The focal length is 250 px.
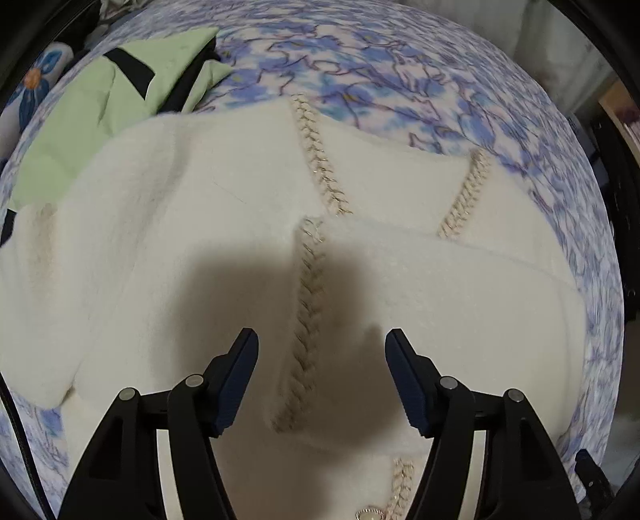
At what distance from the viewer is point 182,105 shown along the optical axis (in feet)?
0.533

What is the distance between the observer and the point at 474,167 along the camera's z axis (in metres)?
0.185

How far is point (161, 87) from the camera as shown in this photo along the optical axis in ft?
0.474

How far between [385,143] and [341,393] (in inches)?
7.69

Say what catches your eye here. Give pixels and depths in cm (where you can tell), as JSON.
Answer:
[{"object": "green garment", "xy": [100, 104]}, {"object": "cream garment", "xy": [180, 240], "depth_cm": 14.3}]

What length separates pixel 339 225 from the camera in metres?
0.156

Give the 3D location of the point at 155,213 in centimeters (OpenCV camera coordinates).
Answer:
(-11.5, -4.1, 14.2)

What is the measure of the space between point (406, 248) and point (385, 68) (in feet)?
0.832

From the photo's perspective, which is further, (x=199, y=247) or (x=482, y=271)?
(x=482, y=271)

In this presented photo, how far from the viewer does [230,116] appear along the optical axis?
0.538 ft

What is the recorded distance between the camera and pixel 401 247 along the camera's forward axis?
0.524ft

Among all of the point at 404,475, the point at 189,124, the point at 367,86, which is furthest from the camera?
the point at 367,86

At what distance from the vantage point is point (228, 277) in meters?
0.143

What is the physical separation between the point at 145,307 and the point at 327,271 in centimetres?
11.9

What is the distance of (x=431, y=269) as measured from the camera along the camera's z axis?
0.159m

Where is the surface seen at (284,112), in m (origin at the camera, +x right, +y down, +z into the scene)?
(-0.028, -0.130, 0.170)

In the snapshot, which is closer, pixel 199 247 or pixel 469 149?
pixel 199 247

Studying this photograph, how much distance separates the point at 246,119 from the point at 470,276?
0.214 metres
